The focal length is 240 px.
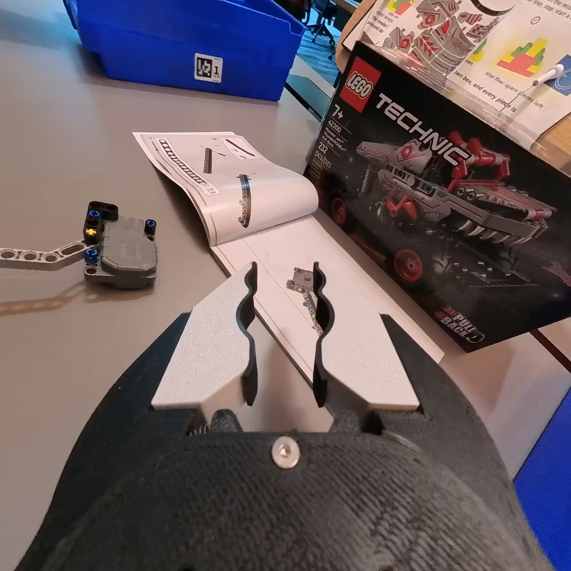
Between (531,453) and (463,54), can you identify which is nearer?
(531,453)

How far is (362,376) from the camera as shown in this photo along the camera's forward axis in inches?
2.73

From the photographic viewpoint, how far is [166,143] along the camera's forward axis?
0.891 feet

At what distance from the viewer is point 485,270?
19.5cm

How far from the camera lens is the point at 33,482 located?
108 millimetres

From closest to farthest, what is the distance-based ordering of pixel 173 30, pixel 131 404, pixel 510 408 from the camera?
pixel 131 404 < pixel 510 408 < pixel 173 30

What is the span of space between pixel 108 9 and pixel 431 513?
1.501 feet

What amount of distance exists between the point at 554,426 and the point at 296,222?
0.30 metres

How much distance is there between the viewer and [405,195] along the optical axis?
217mm

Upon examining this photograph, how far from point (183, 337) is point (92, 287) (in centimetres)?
12.7

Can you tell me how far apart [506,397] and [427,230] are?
170 millimetres

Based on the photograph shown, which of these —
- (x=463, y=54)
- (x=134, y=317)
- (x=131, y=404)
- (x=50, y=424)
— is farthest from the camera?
(x=463, y=54)

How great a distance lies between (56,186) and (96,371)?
0.16 metres

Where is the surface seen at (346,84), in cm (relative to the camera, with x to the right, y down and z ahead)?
(5.5, -18.2, 21.6)

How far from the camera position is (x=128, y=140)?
256mm

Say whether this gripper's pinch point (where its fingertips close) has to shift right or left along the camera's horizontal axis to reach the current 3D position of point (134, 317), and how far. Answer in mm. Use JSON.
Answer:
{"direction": "left", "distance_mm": 101}

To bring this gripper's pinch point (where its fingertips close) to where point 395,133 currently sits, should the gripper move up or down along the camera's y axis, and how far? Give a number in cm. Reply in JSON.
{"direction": "up", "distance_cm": 11.4}

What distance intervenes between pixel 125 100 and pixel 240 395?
39.0cm

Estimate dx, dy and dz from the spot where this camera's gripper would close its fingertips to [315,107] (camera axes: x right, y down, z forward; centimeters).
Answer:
(5.9, -34.2, 32.7)

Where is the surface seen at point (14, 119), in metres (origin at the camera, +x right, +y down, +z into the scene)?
(-0.254, -0.155, 0.224)

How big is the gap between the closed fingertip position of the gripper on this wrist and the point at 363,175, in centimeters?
14.9

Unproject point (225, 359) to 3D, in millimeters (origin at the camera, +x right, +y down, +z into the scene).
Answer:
(-18, 23, 74)

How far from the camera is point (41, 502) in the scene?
0.348ft

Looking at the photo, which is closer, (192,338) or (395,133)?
(192,338)

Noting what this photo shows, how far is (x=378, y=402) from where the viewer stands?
0.06m

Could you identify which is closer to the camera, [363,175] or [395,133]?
[395,133]

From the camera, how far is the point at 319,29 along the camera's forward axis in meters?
4.13
